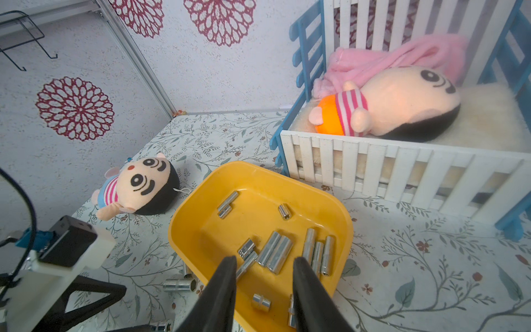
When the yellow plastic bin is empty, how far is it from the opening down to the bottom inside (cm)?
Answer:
6.4 cm
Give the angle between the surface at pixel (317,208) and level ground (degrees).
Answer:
84°
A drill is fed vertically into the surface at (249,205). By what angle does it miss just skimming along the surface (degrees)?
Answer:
86°
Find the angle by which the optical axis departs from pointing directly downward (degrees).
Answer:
47°
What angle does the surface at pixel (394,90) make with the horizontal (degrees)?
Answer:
39°
